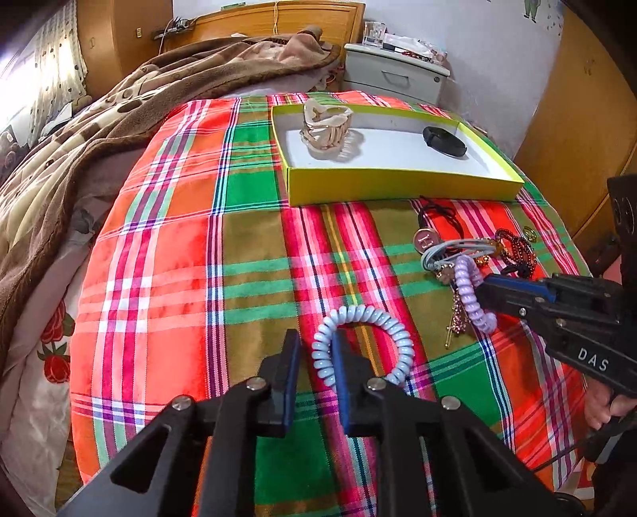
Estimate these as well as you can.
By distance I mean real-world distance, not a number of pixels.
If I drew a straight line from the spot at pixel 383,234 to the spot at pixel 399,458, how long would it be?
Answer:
150mm
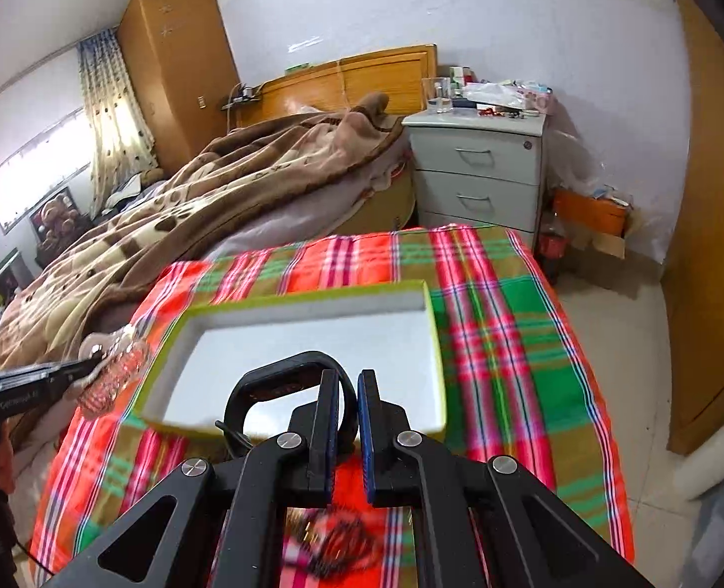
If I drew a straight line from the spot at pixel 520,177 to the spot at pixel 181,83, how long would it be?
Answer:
2019mm
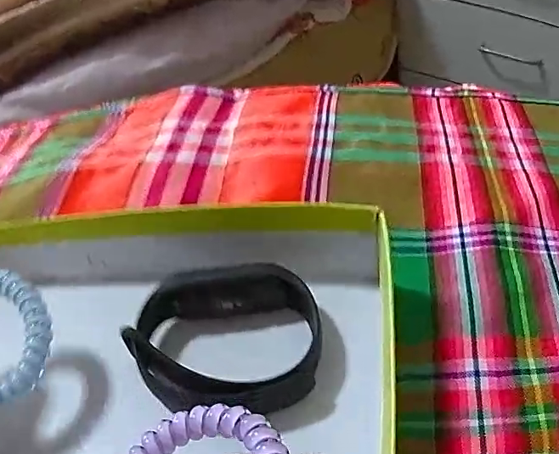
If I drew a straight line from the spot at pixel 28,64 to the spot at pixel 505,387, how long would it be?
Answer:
535mm
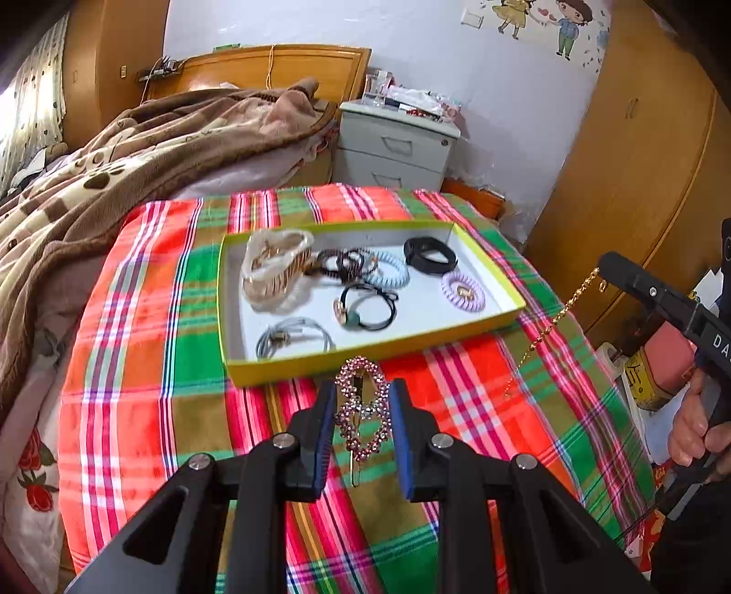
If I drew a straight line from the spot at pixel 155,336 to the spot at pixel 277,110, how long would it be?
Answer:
832mm
